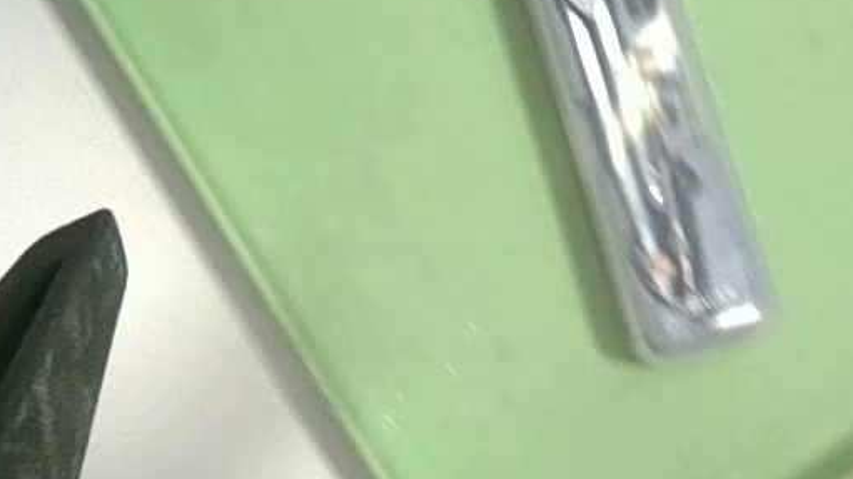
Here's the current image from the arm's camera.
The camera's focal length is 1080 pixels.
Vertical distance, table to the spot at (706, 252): 0.6 in
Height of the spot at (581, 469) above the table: 0.0 in
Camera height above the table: 10.1 in
